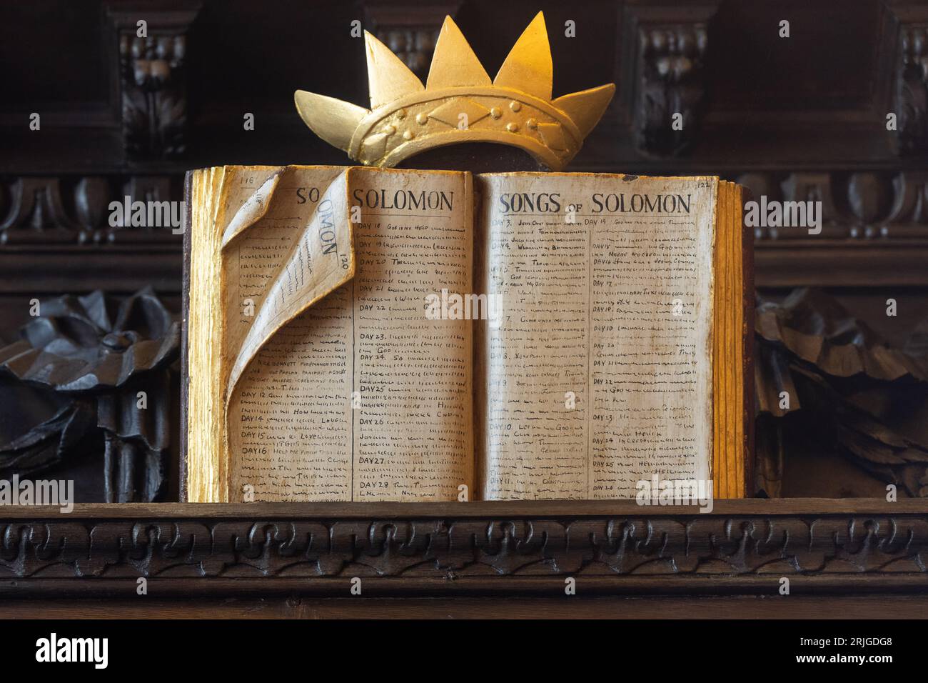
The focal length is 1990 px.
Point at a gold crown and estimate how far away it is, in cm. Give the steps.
Position in the image: (457, 104)
Opposite edges: (299, 110), (611, 96)
Span in pixels = sqrt((611 - 299)^2 + (110 - 96)^2) = 312 px
Physical span: about 24.2 cm
Depth = focal length * physical span / span in pixels = 1990 * 24.2 / 312 = 154.4 cm
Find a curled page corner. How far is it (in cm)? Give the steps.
Position in the image: (298, 269)
Opposite edges: (225, 409), (346, 175)
Span in pixels = sqrt((346 - 225)^2 + (409 - 175)^2) = 263 px
Physical span: about 19.0 cm
Depth = focal length * physical span / span in pixels = 1990 * 19.0 / 263 = 143.8 cm
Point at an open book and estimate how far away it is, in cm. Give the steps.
Position in the image: (460, 333)
Opposite edges: (186, 333), (748, 338)
Span in pixels = sqrt((748 - 186)^2 + (338 - 333)^2) = 562 px
Physical span: about 41.0 cm
Depth = focal length * physical span / span in pixels = 1990 * 41.0 / 562 = 145.2 cm
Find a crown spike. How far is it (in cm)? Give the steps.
Position in the image: (529, 62)
Opposite edges: (522, 91), (540, 12)
Span in pixels = sqrt((540 - 522)^2 + (91 - 12)^2) = 81 px
Physical span: about 6.3 cm
Depth = focal length * physical span / span in pixels = 1990 * 6.3 / 81 = 154.8 cm
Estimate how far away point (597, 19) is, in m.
1.871
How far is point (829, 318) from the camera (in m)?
1.855
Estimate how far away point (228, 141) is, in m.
1.906
